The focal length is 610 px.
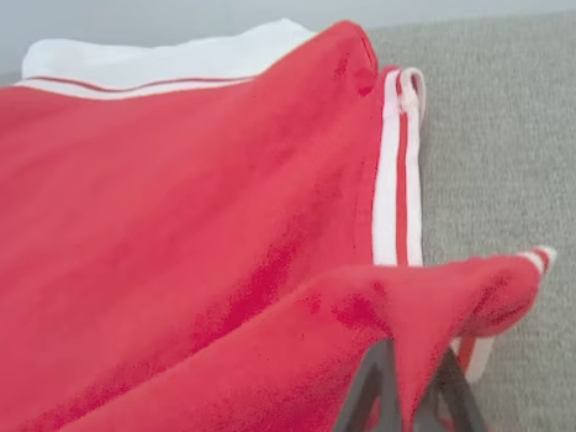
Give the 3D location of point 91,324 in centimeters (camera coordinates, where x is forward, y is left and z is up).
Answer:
(18.1, 5.3, -3.0)

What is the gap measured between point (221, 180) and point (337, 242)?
4.8 centimetres

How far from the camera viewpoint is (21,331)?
0.185 metres

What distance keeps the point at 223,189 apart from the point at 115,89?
0.111 metres

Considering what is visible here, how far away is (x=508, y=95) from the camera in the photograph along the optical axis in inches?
9.21

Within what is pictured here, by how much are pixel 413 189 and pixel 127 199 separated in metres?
0.095

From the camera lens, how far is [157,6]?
49.0cm

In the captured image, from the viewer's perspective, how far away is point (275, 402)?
131 mm

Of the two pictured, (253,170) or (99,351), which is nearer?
(99,351)

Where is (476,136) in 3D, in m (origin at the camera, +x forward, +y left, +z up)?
(0.218, -0.067, 0.029)

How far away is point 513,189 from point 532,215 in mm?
14

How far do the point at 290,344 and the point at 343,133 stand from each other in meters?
0.104

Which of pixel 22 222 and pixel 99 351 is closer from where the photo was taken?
pixel 99 351

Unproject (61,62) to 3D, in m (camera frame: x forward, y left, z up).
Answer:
(0.331, 0.102, 0.068)

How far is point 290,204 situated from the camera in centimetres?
19.7

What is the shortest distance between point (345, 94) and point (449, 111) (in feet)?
0.129

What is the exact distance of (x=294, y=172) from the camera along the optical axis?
21.2 centimetres

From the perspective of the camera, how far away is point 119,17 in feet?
1.645

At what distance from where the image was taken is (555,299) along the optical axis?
0.153 m

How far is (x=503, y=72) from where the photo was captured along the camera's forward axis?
250 millimetres
